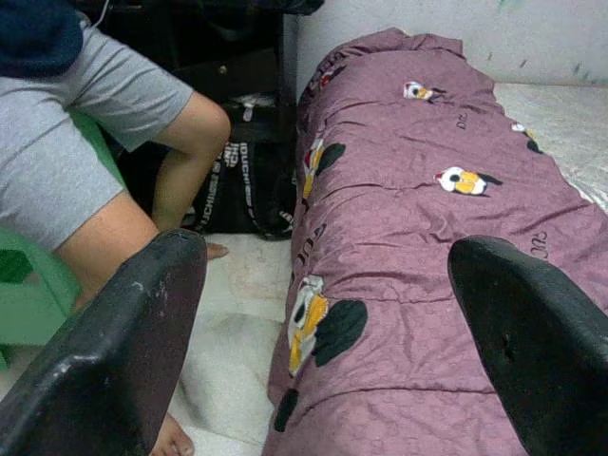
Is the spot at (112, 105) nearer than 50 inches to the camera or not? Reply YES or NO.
YES
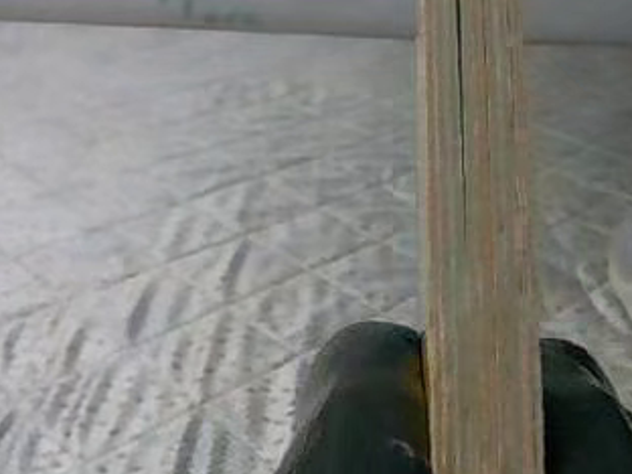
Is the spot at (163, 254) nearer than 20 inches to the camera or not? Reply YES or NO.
NO
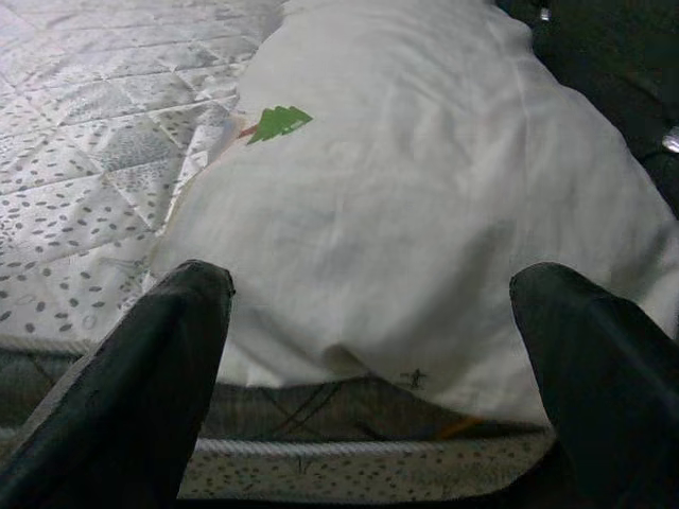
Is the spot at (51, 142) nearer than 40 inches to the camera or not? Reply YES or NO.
YES
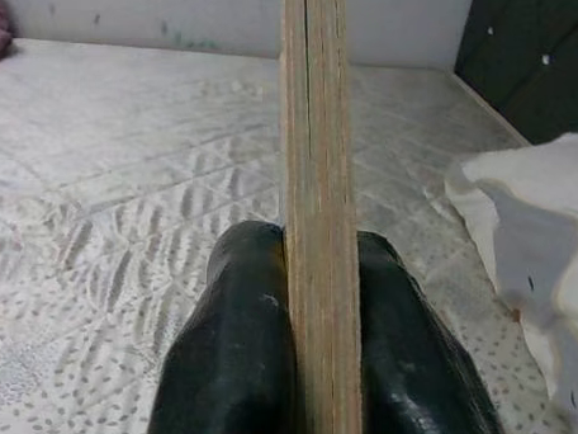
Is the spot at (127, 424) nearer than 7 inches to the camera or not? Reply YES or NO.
NO
